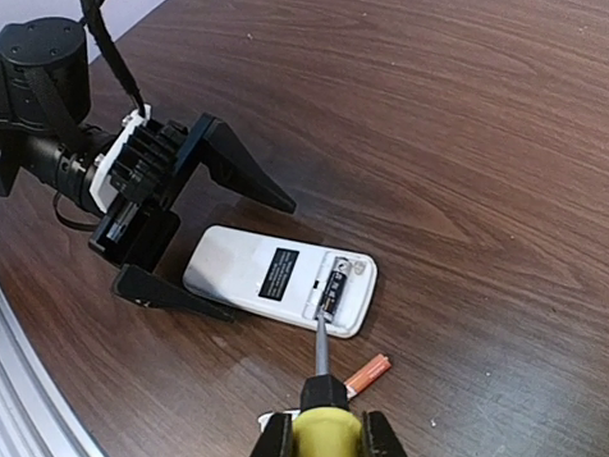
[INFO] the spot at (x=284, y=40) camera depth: 46.4 centimetres.
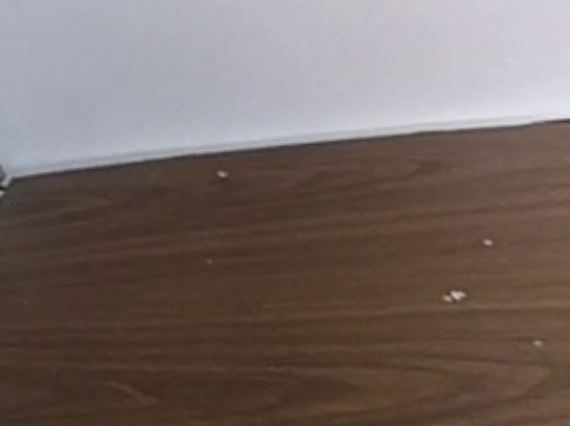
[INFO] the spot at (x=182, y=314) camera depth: 40.7 centimetres.
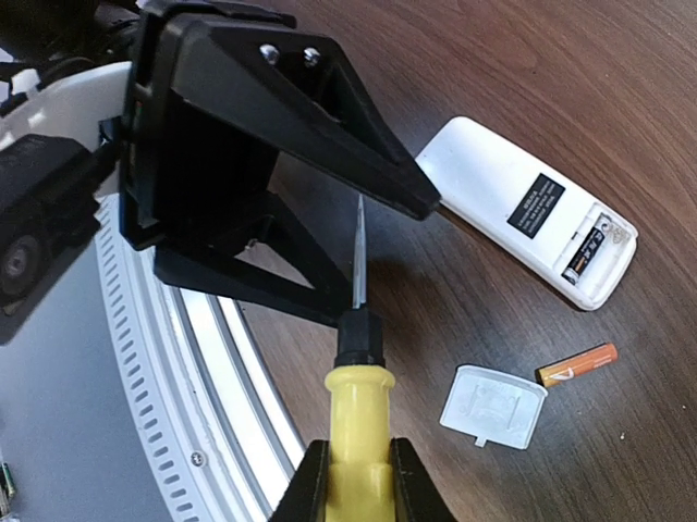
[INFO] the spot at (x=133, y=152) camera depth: 10.9 centimetres.
